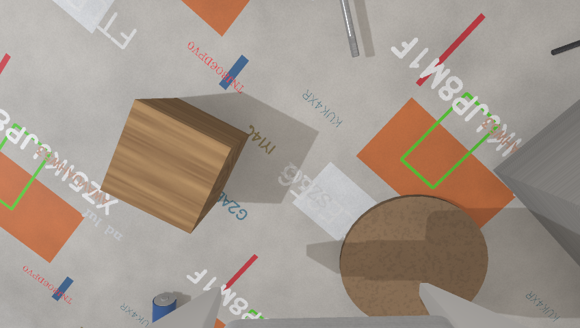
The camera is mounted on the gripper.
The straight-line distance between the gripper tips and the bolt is 17.4 centimeters.
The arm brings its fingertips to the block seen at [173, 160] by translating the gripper 6.6 centimeters to the left, 6.2 centimeters up and 0.5 centimeters forward.
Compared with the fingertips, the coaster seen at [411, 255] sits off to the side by 5.9 centimeters to the right.
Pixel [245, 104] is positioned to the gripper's left.
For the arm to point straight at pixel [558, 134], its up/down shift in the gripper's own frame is 7.1 centimeters up.
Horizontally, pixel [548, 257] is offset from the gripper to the right.
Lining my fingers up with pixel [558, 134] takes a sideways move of 12.2 centimeters to the right.
